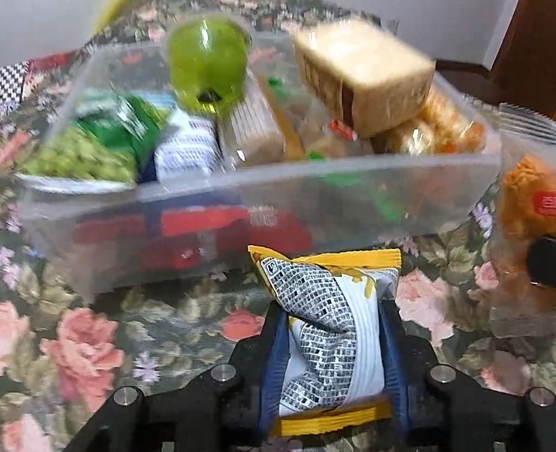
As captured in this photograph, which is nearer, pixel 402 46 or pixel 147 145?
pixel 147 145

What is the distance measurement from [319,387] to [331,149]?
12.2 centimetres

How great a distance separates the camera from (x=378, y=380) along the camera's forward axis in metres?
0.096

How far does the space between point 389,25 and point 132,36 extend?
5.088 feet

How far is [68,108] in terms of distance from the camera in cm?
15.1

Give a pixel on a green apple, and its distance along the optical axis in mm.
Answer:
(207, 62), 161 mm

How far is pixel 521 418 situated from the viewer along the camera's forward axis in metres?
0.053

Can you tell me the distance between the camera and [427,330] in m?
0.165

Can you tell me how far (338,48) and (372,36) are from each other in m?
0.029

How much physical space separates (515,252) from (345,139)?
4.17 inches

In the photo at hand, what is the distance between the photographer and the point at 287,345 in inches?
4.28

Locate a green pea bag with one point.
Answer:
[102, 141]

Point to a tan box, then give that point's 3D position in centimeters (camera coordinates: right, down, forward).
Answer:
[366,79], at (4.2, -7.4, 15.1)

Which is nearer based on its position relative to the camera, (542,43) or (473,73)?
(542,43)

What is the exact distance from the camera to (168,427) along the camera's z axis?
0.067 meters

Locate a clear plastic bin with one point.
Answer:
(259, 196)

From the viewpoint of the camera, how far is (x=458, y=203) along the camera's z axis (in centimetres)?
19.1

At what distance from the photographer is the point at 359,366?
98 mm

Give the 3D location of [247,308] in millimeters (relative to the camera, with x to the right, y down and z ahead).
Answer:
(-17, 43, 171)

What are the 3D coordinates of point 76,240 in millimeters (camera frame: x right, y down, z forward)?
(-97, 6, 138)

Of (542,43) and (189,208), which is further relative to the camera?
(542,43)
